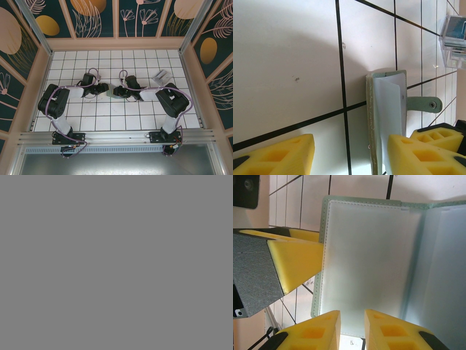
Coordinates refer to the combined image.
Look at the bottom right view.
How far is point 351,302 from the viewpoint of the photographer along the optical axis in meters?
0.107

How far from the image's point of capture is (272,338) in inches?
2.35

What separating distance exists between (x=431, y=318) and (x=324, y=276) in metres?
0.080

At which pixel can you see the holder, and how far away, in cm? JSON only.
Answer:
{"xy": [368, 259], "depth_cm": 10.0}

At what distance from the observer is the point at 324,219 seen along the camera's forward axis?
0.103 metres

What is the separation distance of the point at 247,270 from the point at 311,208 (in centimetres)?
17.5

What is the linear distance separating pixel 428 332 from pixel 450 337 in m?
0.041

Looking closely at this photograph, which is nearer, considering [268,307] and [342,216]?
[342,216]

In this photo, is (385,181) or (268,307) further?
(268,307)

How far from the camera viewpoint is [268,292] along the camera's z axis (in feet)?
0.293

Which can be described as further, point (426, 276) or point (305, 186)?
point (305, 186)

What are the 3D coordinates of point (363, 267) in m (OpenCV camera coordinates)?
(0.010, 0.002, 0.101)

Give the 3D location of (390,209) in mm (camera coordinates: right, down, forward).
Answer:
(27, -36, 93)

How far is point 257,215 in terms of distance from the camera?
0.508m

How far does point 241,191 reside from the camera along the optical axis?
124 mm

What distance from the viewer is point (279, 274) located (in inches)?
3.41

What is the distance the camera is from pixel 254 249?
0.274ft

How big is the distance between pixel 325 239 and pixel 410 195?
70 mm
